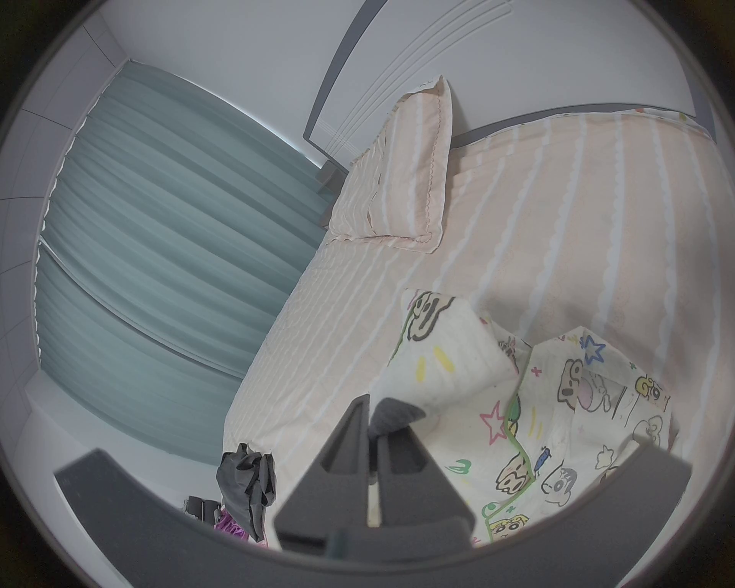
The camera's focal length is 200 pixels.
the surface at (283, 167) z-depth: 121.2 centimeters.
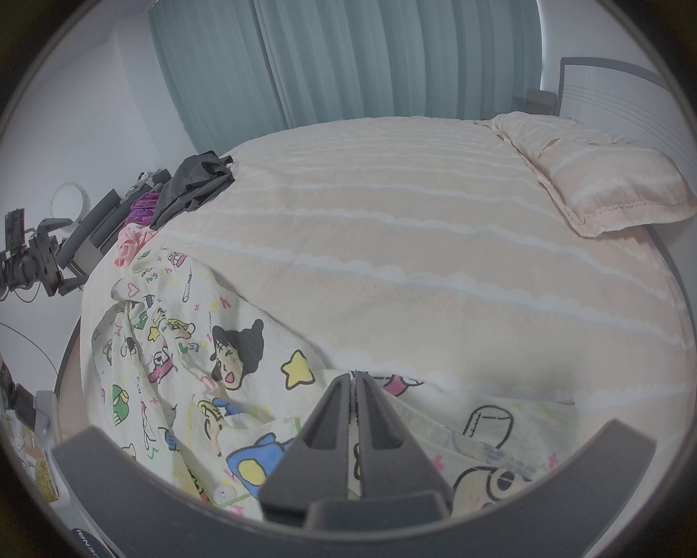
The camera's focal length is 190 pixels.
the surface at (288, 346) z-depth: 11.5 centimeters.
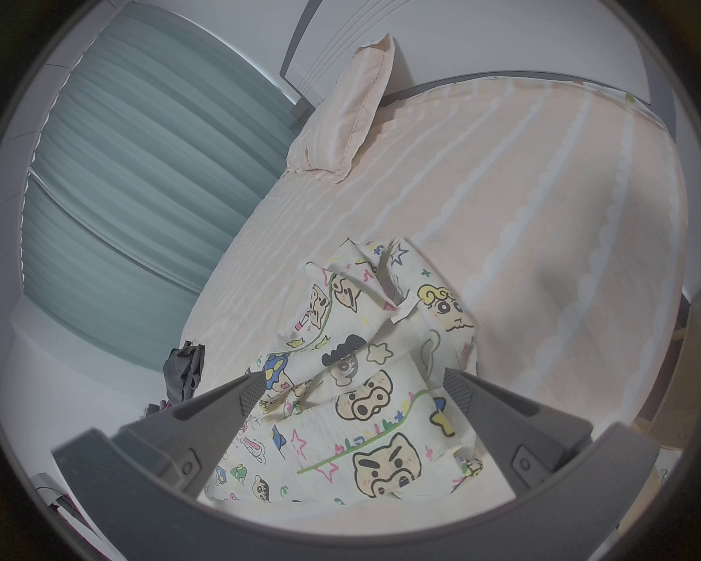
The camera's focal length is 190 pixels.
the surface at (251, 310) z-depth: 39.4 centimeters.
